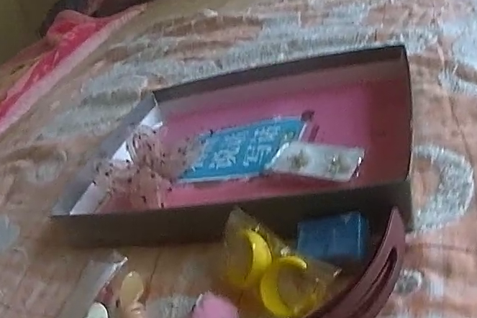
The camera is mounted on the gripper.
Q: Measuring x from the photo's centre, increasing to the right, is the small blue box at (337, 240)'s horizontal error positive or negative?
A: positive
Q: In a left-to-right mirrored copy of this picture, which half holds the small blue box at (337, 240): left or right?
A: left
